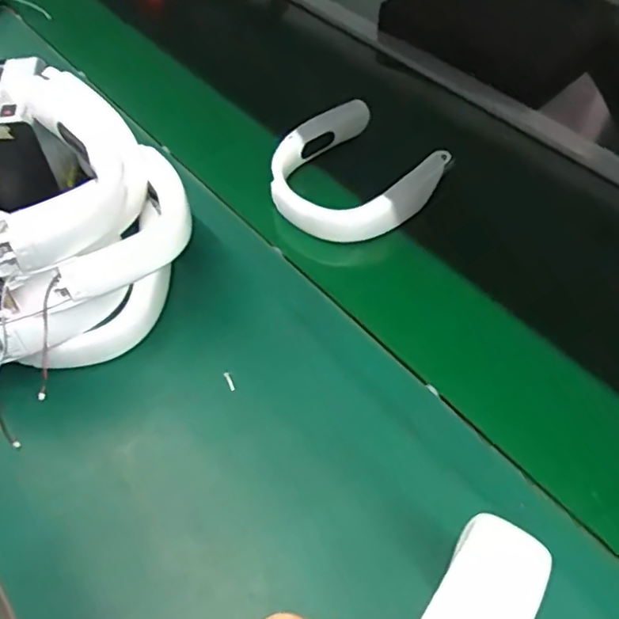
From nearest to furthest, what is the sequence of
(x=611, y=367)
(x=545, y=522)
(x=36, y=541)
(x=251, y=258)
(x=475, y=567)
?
1. (x=475, y=567)
2. (x=545, y=522)
3. (x=36, y=541)
4. (x=251, y=258)
5. (x=611, y=367)

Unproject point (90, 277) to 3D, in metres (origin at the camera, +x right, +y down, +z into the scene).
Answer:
(-0.196, -0.029, 0.539)

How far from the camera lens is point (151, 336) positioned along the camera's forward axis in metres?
0.630

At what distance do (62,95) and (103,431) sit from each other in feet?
1.137

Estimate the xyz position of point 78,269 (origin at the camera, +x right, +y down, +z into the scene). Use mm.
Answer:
(-204, -35, 534)

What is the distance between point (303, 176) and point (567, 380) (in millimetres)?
414

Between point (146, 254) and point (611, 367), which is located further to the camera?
point (611, 367)

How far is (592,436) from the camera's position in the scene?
24.33 inches

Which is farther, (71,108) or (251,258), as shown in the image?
(251,258)

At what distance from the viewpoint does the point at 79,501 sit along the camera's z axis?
0.576 m

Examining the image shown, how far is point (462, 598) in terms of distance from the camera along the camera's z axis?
0.944ft

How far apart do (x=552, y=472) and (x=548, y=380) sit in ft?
0.318

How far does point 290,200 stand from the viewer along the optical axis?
2.329 ft

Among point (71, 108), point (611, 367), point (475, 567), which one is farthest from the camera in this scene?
point (611, 367)

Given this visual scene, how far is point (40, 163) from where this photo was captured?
667mm

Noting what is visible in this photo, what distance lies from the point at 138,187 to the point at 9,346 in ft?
0.654

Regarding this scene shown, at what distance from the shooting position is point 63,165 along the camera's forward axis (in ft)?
2.237

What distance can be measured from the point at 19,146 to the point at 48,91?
7.0 cm

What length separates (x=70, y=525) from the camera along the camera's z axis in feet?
1.867

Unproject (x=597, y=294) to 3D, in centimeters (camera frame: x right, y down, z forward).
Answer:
(39.3, -2.0, 82.4)

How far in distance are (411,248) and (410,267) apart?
2.4 centimetres

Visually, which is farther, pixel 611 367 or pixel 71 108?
pixel 611 367

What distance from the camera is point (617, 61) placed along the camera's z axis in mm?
880
